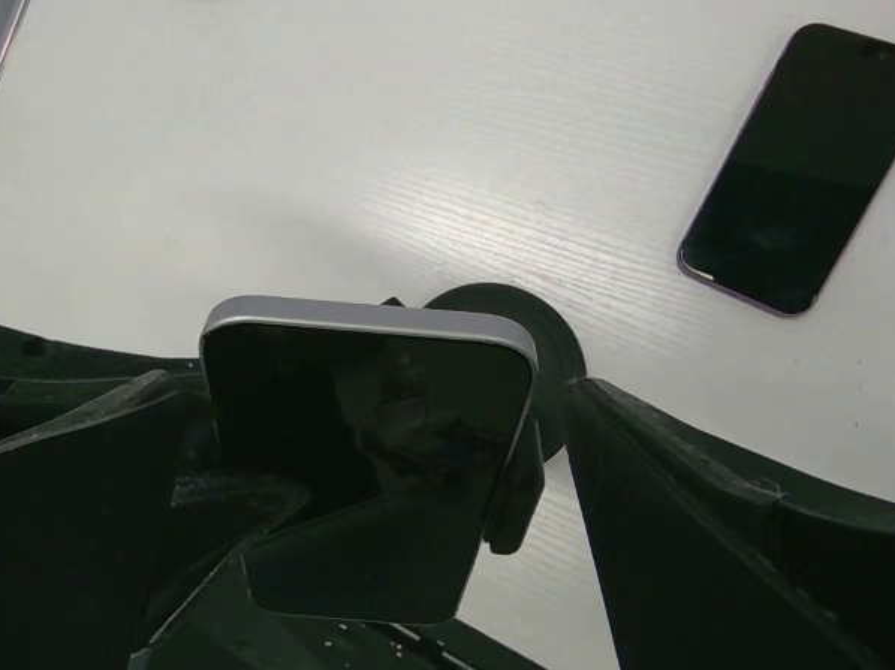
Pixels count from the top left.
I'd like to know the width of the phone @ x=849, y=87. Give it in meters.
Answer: 0.070 m
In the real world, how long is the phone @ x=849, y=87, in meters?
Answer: 0.147 m
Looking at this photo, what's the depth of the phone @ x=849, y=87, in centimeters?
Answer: 32.9 cm
